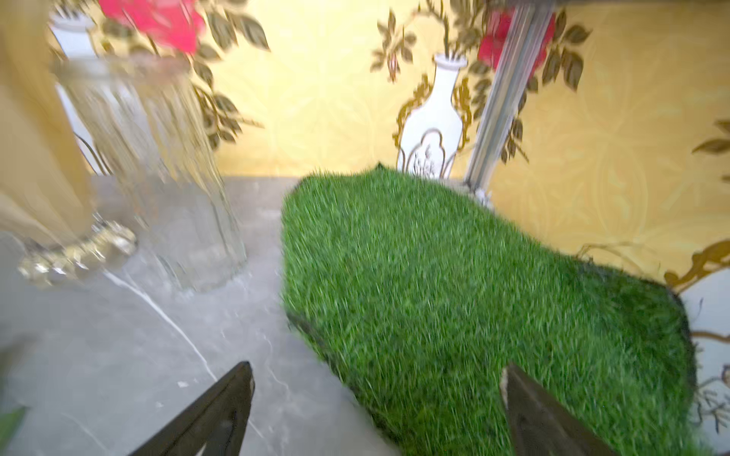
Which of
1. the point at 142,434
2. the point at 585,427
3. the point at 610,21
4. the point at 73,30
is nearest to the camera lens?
the point at 585,427

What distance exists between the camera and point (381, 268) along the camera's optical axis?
285mm

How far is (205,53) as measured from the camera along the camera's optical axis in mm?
389

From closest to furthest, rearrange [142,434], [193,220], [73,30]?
[142,434] → [193,220] → [73,30]

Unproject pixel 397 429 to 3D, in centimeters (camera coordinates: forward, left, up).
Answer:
(19.0, -1.8, -13.9)

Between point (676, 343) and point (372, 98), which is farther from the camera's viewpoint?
point (372, 98)

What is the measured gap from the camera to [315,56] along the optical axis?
1.352 feet

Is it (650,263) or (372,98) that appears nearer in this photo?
(650,263)

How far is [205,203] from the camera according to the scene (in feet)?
0.771

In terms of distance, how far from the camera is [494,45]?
444mm

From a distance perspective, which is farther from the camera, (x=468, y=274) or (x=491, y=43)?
(x=491, y=43)

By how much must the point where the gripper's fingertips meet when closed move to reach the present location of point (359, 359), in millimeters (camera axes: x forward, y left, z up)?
(120, 12, -51)

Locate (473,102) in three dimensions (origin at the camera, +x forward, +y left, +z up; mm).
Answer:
(495, -193, 229)

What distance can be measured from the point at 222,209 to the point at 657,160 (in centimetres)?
44.6

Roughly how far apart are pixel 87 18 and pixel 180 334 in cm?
43.5

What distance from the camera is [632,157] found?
11.27 inches

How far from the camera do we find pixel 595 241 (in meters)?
0.329

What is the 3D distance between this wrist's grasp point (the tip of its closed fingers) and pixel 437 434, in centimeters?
13.9

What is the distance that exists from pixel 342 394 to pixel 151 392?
0.492 ft

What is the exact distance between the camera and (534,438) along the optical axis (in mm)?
77

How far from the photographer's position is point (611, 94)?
0.305 metres

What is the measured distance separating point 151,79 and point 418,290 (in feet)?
0.896

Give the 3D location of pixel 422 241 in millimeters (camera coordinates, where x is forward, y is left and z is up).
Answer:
(334, -65, -15)

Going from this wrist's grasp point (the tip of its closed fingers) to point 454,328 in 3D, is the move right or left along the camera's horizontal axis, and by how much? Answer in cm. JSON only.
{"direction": "right", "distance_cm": 7.9}

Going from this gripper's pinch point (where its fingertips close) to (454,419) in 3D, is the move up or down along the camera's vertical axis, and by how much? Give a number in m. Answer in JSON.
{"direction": "down", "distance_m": 0.085}

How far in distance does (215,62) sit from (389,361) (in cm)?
46.8

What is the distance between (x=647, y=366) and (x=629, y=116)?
247 millimetres
